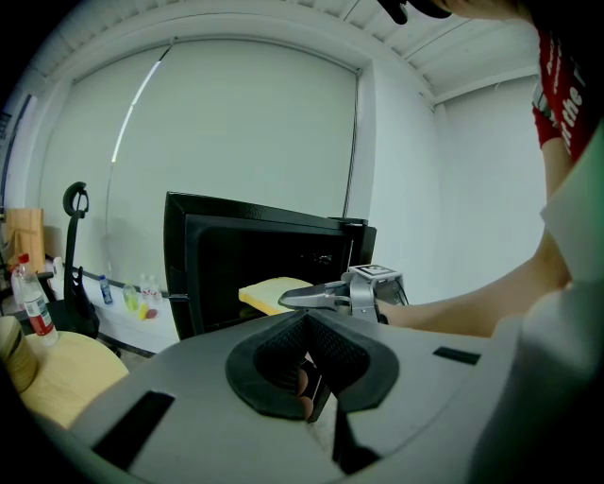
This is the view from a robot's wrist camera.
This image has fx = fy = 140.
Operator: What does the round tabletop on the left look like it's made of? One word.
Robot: Wood
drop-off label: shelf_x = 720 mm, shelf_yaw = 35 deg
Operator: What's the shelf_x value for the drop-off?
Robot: The shelf_x value is 720 mm.
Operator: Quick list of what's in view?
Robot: A black microwave-like box, a yellow bread-like slice, grippers, a person's arm, a round table, several bottles, a black chair and window blinds.
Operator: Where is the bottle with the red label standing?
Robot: On the round table
Operator: Which one's nearer, the bread at x=268, y=291 or point x=374, y=157?
Robot: the bread at x=268, y=291
